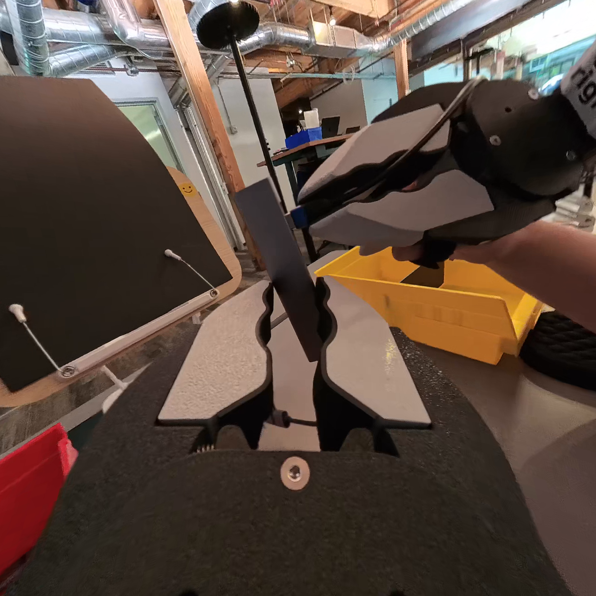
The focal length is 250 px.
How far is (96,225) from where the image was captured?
338 mm

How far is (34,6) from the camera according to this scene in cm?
178.2

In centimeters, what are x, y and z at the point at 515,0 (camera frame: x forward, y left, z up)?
(394.5, -342.6, 469.0)

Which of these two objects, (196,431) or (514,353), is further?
(514,353)

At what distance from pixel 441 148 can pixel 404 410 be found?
5.27 inches

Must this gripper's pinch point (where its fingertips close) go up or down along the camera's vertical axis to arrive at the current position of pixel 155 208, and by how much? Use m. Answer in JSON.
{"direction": "up", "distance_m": 0.128}

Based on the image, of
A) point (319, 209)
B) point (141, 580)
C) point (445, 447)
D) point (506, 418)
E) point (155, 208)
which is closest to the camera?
point (141, 580)

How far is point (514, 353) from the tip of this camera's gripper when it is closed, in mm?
280

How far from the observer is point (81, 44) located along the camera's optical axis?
245.4 centimetres

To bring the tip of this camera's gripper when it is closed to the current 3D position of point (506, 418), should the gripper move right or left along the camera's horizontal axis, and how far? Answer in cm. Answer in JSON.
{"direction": "right", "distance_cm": 20.8}

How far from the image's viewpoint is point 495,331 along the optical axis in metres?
0.276

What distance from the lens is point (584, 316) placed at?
20.5cm

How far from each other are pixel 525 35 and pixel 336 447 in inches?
293.37

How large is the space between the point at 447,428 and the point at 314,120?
2.640 meters

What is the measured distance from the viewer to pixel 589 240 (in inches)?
7.36

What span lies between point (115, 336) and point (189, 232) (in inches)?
7.32

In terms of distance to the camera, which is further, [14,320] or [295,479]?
[14,320]

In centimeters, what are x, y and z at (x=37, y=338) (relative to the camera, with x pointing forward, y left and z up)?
(28.3, 29.5, -4.6)

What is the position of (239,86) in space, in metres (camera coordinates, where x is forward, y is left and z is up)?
(4.747, 1.117, 4.022)

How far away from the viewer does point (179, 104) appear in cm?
394.9

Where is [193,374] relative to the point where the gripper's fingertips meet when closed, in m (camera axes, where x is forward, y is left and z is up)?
(-0.070, 0.030, -0.031)

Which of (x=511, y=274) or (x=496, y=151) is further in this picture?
(x=511, y=274)

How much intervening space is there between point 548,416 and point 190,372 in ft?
1.090

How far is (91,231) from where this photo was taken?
333 millimetres

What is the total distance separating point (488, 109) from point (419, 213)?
2.87 inches

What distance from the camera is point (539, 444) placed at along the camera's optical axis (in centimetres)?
22.2

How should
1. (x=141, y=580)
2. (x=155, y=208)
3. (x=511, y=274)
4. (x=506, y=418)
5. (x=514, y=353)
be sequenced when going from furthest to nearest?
(x=155, y=208) → (x=514, y=353) → (x=506, y=418) → (x=511, y=274) → (x=141, y=580)
